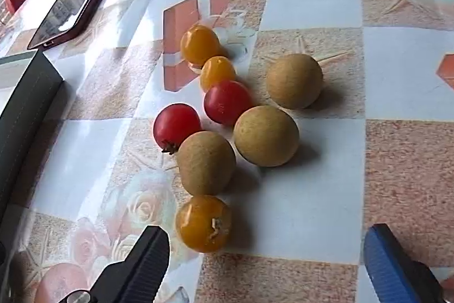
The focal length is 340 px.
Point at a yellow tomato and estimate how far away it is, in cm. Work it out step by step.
Pixel: (202, 223)
Edge pixels: (203, 195), (203, 253)
Size in pixels = 253 - 195 = 58 px
Physical size: about 2.2 cm
Distance from the camera = focal length * physical size / size in pixels = 340 * 2.2 / 58 = 12.9 cm
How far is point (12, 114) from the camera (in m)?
0.178
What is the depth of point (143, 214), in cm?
15.1
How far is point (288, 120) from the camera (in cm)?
13.6
